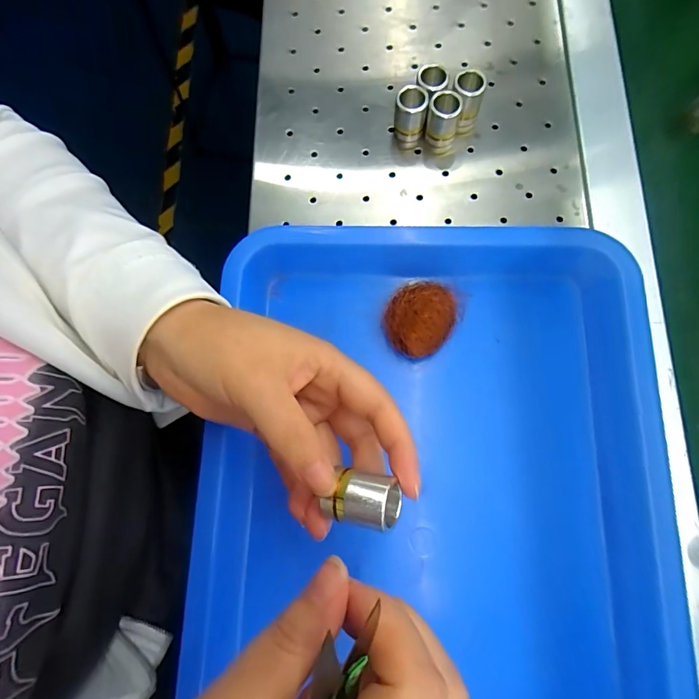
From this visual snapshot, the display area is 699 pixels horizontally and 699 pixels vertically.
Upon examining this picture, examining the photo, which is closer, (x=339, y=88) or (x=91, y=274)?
(x=91, y=274)

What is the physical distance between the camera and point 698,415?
0.886 feet

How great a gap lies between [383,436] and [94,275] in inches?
6.37

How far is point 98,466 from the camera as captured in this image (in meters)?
0.242

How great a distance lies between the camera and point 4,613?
0.171 metres

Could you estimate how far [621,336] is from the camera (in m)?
0.258

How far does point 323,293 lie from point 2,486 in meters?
0.200

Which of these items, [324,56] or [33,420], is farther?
[324,56]

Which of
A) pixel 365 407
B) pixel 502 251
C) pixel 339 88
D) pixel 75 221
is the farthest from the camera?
pixel 339 88

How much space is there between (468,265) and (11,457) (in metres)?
0.264

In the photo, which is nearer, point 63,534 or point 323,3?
point 63,534

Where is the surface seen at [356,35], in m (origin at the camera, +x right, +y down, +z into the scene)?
(0.005, -0.253, 0.339)

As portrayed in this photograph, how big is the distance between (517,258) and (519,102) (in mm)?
143

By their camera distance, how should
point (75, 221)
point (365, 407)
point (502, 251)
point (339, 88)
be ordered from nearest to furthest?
point (365, 407) → point (75, 221) → point (502, 251) → point (339, 88)

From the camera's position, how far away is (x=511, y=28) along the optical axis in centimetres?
33.7

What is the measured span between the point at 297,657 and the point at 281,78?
372mm

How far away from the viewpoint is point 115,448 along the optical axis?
0.258m

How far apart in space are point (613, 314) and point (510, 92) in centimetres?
19.6

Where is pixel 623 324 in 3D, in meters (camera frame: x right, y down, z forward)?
(0.168, -0.015, 0.258)

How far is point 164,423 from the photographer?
0.987 ft

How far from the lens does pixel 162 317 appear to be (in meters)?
0.194

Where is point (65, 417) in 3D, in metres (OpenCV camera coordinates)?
(-0.140, 0.034, 0.207)

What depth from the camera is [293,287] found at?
0.291 meters
